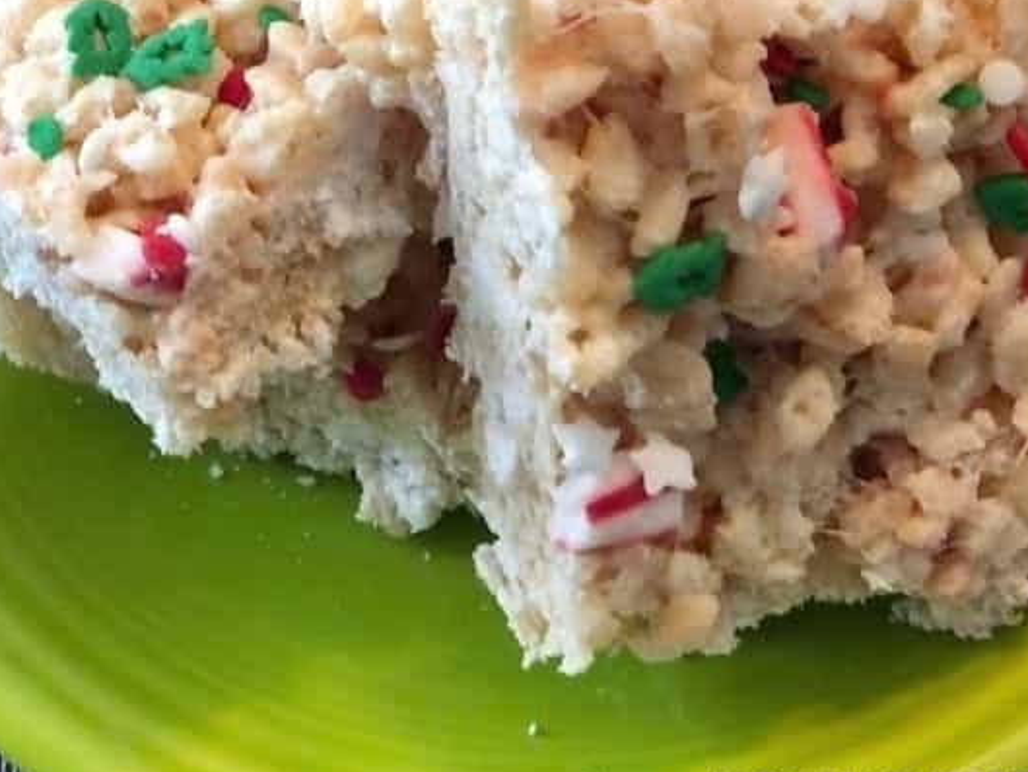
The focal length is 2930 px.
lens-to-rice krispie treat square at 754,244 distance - 26 centimeters.
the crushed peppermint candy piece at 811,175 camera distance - 26 centimeters.
